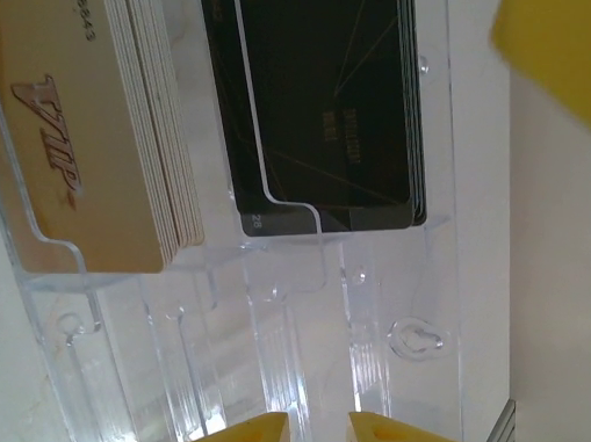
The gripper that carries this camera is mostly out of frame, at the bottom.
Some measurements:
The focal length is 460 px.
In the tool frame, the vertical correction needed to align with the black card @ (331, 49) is 3 in up.
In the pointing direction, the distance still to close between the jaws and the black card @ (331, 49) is 3 in.
